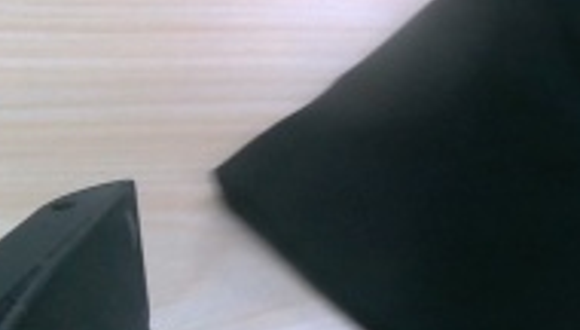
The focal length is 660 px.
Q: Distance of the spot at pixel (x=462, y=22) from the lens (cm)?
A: The spot at pixel (x=462, y=22) sits about 23.5 cm away.
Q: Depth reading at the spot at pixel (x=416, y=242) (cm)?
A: That's 18.5 cm.
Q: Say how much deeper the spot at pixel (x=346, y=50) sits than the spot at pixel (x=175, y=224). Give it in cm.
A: About 4.6 cm.
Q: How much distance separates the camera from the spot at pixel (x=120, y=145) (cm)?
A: 19.5 cm or so.
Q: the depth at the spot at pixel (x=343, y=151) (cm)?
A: Approximately 19.7 cm.
